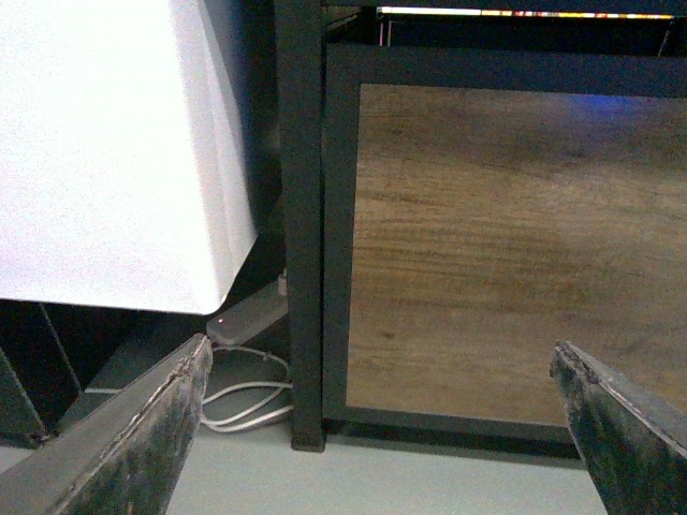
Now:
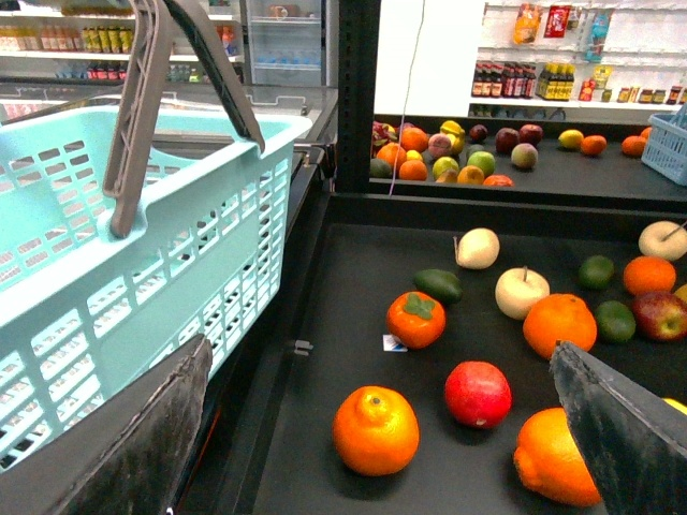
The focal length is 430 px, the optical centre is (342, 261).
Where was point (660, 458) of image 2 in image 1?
on the gripper
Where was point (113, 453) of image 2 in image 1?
on the gripper
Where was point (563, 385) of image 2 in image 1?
on the gripper
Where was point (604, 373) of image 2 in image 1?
on the gripper
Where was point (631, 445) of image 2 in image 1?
on the gripper
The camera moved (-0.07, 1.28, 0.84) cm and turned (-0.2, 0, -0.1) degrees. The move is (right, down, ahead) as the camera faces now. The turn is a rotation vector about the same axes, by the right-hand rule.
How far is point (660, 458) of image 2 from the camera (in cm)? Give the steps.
Same point in image 1: it moves with the camera, so can't triangulate
Depth by eye ≈ 7.0 cm
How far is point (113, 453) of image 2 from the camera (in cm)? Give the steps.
Same point in image 1: it moves with the camera, so can't triangulate
Depth by eye ≈ 6.5 cm
